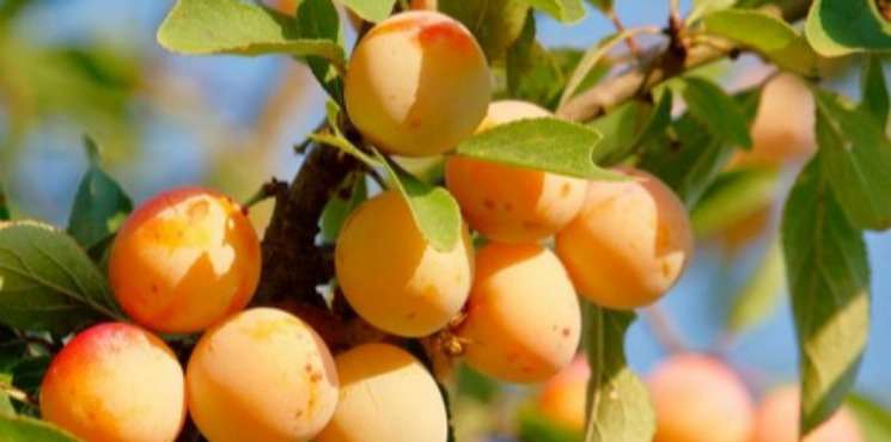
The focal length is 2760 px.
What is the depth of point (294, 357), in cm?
51.7
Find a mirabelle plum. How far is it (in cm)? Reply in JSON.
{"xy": [184, 261], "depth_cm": 52.6}
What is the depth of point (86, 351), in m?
0.518
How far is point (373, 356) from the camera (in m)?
0.538
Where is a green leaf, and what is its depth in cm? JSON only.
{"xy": [825, 292], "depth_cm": 64.1}
